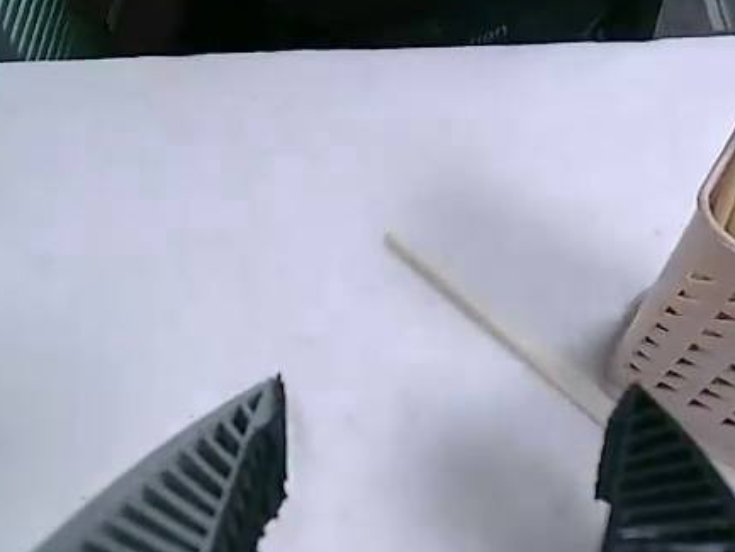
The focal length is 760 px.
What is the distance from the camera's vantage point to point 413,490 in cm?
37.4

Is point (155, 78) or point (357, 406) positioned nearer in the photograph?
point (357, 406)

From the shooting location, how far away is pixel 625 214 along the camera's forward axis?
0.443 metres

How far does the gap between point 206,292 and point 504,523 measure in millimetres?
200

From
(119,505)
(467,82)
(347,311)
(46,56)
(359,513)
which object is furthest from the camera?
(46,56)

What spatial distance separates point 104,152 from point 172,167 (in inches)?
1.89

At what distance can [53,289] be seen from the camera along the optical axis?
1.435 ft

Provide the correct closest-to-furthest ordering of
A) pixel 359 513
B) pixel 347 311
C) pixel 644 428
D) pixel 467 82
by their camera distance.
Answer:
1. pixel 644 428
2. pixel 359 513
3. pixel 347 311
4. pixel 467 82

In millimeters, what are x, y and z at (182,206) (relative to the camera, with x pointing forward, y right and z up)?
(461, -113, 42)

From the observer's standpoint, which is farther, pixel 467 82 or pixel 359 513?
pixel 467 82

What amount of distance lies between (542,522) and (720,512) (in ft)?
0.931

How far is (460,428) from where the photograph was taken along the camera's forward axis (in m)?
0.387

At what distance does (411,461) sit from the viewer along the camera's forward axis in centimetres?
38.1

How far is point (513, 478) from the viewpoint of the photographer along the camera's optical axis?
1.229 feet

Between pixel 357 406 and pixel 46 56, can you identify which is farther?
pixel 46 56

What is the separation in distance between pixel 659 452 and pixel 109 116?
1.513 ft

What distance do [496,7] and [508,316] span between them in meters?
0.490

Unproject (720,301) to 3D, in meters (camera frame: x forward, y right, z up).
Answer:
(0.290, 0.129, -0.009)

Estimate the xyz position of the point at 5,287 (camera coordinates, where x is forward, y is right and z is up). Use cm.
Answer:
(43.9, -21.1, -0.7)

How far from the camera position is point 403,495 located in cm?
37.3

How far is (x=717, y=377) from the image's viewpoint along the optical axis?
334 millimetres

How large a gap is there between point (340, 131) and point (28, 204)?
200mm

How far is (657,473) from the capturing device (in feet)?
0.345
